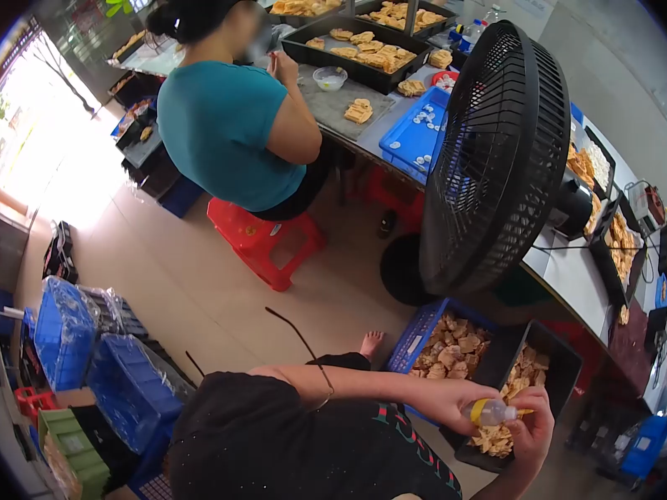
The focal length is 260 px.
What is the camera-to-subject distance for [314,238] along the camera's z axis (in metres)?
1.19

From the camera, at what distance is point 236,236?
0.88m

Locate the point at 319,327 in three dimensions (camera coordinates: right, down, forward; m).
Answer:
(-0.068, 0.382, 1.228)

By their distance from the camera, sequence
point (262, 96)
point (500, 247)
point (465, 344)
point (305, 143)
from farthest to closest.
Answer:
point (465, 344), point (305, 143), point (262, 96), point (500, 247)

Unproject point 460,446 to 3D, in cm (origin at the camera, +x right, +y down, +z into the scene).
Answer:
(39.1, 60.6, 54.4)

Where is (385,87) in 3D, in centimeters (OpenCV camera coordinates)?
(16.1, -51.2, 67.6)

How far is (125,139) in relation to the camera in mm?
1079

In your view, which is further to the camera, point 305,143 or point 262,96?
point 305,143

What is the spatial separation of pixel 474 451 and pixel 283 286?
3.686 feet

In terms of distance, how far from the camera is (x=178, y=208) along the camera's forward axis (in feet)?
4.27

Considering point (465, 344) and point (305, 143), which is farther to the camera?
point (465, 344)

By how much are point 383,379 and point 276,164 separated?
1.663 ft

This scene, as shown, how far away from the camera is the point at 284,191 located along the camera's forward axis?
70.1cm

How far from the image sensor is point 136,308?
1.58m

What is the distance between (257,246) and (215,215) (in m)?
0.21

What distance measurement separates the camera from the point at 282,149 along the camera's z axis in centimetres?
51.0

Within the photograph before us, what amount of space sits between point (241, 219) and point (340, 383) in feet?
2.43

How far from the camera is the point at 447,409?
0.819 ft

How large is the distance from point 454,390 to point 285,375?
0.22 m

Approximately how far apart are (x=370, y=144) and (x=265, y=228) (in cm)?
46.4

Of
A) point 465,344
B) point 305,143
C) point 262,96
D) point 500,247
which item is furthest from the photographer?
point 465,344

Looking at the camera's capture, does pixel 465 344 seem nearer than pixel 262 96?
No

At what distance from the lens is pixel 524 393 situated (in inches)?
8.17
